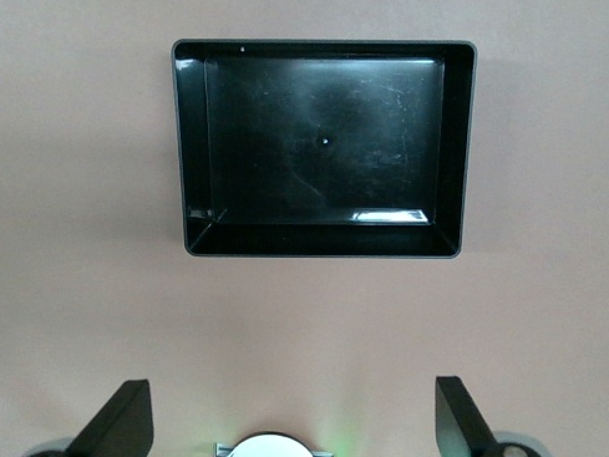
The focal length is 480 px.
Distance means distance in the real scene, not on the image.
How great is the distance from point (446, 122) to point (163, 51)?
1.213 ft

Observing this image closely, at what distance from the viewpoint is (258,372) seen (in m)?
0.74

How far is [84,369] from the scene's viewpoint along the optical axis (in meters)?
0.76

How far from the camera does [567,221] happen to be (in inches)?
25.17

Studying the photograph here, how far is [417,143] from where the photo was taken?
24.51 inches

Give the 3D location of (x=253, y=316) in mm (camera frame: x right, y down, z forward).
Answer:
(-74, 128, 712)

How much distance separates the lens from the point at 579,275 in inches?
26.01

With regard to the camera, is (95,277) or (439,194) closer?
(439,194)

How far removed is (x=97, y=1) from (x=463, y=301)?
0.63m

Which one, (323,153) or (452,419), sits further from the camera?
(323,153)

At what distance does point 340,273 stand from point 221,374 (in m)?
0.24

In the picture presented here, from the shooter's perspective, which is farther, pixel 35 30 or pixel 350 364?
pixel 350 364

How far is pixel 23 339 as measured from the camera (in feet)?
2.45

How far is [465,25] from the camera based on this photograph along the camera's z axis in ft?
1.89

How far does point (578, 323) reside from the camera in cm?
68.2

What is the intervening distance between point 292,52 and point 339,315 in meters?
0.37

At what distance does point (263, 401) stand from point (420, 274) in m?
0.31

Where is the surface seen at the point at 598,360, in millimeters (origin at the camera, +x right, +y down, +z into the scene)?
(435, 196, 697)

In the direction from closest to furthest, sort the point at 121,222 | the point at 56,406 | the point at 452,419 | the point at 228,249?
the point at 452,419
the point at 228,249
the point at 121,222
the point at 56,406

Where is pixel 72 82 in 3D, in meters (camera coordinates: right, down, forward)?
(-0.301, -0.190, 0.629)

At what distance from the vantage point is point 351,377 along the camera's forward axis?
28.82 inches

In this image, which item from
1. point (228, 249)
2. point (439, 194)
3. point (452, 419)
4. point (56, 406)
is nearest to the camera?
point (452, 419)

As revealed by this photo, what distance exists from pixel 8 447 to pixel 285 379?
0.47m
